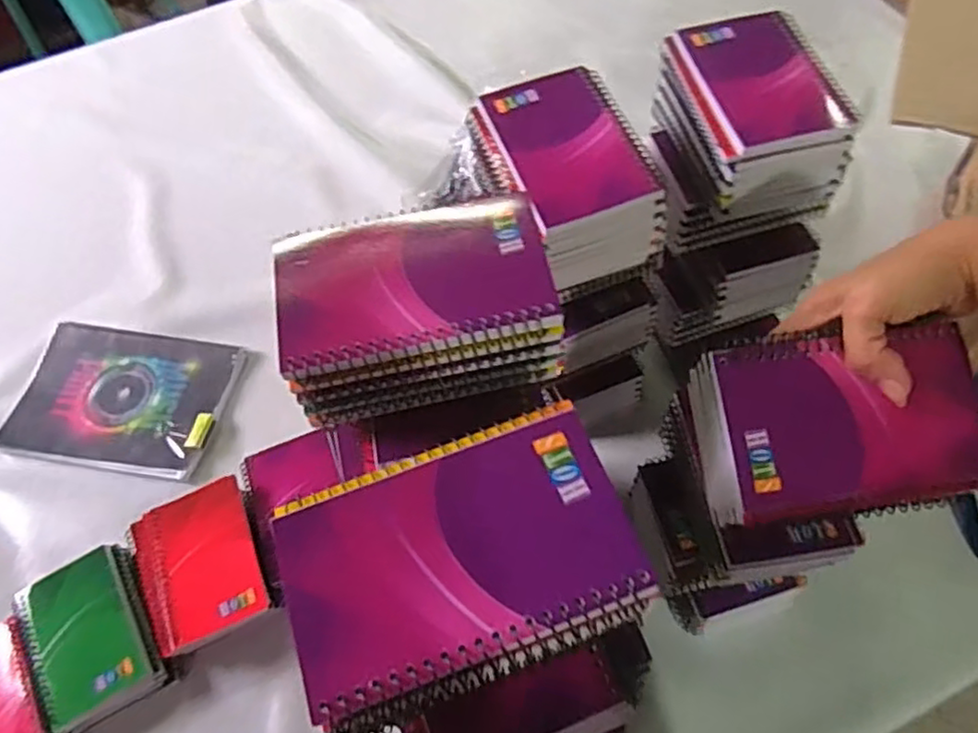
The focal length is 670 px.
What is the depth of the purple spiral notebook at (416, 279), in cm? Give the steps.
Edge pixels: (276, 314), (549, 265)
Real span: about 13.3 cm
Span in pixels = sqrt((549 - 276)^2 + (314 - 265)^2) = 277 px
Depth = focal length * real span / span in pixels = 670 * 13.3 / 277 = 32.2 cm
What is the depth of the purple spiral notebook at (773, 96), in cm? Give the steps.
Edge pixels: (667, 39), (850, 137)
Real span: about 14.6 cm
Span in pixels = sqrt((850 - 667)^2 + (137 - 39)^2) = 208 px
Depth = focal length * real span / span in pixels = 670 * 14.6 / 208 = 47.0 cm
